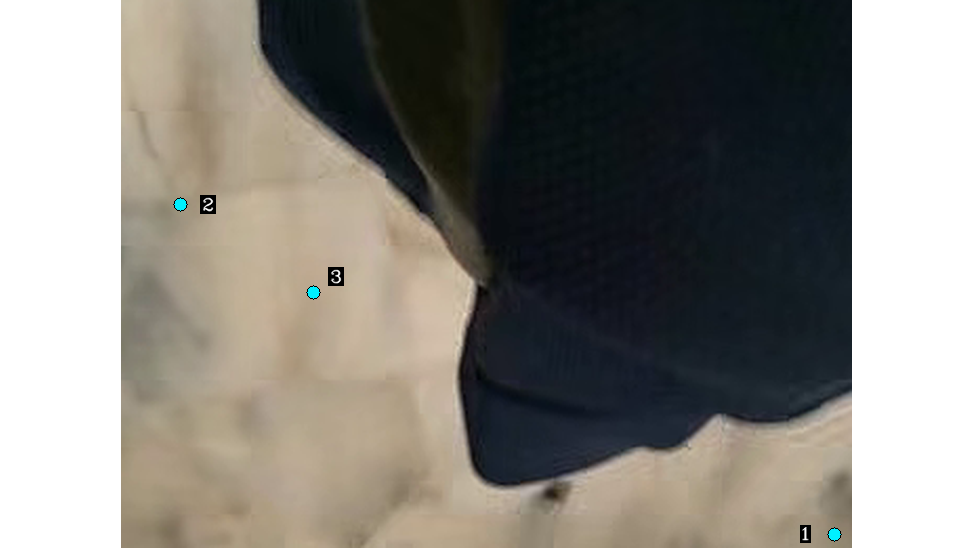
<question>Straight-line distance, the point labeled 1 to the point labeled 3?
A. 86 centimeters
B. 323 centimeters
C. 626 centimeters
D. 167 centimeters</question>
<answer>A. 86 centimeters</answer>
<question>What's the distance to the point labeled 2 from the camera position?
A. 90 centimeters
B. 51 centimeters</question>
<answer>A. 90 centimeters</answer>
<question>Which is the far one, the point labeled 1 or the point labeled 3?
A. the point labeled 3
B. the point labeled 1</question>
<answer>B. the point labeled 1</answer>
